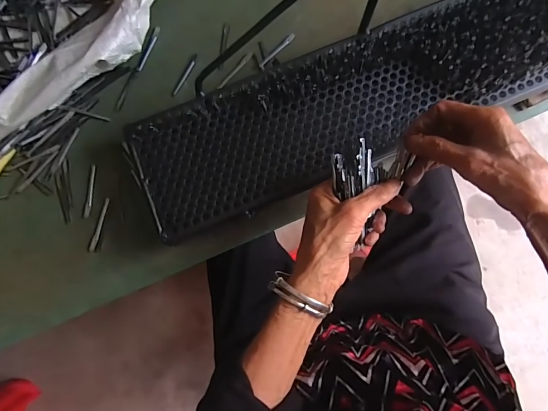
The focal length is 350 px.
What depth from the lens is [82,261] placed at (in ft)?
1.55

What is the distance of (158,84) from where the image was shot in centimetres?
47.9

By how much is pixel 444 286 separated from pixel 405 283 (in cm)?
5.1

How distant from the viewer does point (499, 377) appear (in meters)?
0.38

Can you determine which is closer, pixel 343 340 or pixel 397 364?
pixel 397 364

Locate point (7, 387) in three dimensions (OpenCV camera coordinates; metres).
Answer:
(-0.710, 0.483, 1.037)

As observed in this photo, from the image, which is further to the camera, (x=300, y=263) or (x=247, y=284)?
(x=247, y=284)

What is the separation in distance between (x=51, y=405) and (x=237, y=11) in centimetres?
120.2

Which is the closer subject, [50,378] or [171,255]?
[171,255]

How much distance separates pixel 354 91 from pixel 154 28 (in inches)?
11.71

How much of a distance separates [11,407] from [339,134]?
1132 mm

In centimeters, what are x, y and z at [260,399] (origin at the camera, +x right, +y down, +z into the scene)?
(-1.0, 16.4, 31.1)

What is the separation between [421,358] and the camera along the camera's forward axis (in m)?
0.37

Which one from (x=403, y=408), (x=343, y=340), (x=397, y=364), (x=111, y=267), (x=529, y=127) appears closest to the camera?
(x=403, y=408)

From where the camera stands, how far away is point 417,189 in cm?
52.5

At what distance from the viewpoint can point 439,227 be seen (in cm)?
48.8

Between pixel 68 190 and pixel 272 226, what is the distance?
27.2 cm

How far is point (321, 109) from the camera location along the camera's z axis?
0.39m

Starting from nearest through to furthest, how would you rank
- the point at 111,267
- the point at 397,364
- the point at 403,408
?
1. the point at 403,408
2. the point at 397,364
3. the point at 111,267

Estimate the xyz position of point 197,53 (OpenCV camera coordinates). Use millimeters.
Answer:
(-106, -213, 479)

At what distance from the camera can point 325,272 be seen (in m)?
0.31

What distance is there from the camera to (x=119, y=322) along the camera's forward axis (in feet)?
3.47

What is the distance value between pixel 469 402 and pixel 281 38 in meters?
0.48
